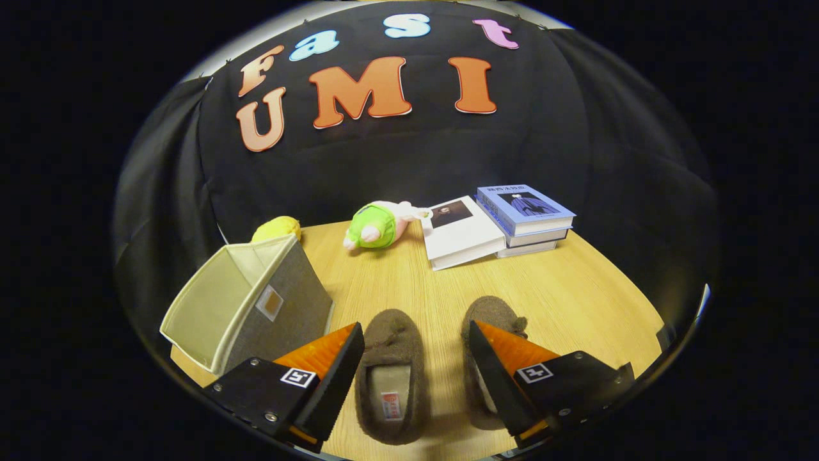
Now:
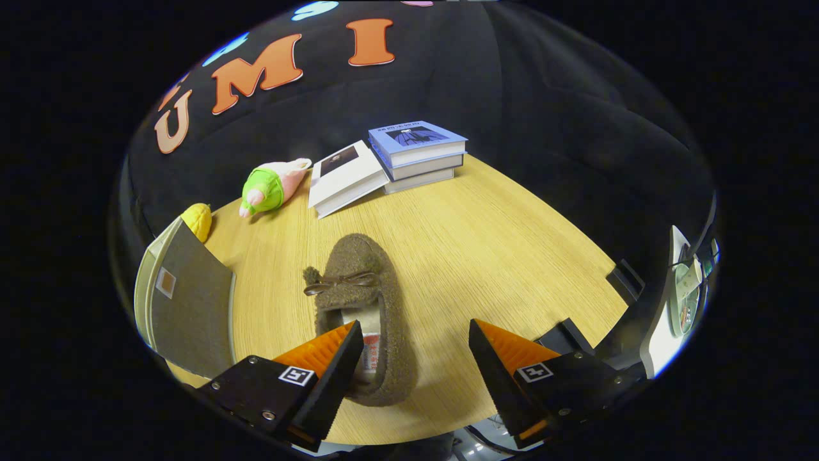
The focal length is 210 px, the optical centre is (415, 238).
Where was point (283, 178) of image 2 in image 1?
[398, 221]
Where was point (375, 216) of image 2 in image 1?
[490, 277]
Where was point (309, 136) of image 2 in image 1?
[413, 177]
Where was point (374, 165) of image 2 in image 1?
[493, 229]
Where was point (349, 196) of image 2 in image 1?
[467, 256]
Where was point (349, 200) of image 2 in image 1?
[466, 259]
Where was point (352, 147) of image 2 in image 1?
[460, 202]
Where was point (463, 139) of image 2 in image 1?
[571, 215]
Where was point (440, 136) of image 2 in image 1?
[551, 208]
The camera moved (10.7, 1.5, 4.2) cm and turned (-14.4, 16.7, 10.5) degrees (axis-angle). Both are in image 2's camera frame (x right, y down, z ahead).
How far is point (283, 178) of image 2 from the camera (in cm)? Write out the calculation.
Same point in image 1: (398, 221)
Lens distortion: too large to triangulate
Estimated depth ≈ 39.3 cm
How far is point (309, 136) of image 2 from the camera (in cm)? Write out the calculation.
Same point in image 1: (413, 177)
Lens distortion: too large to triangulate
Estimated depth ≈ 57.0 cm
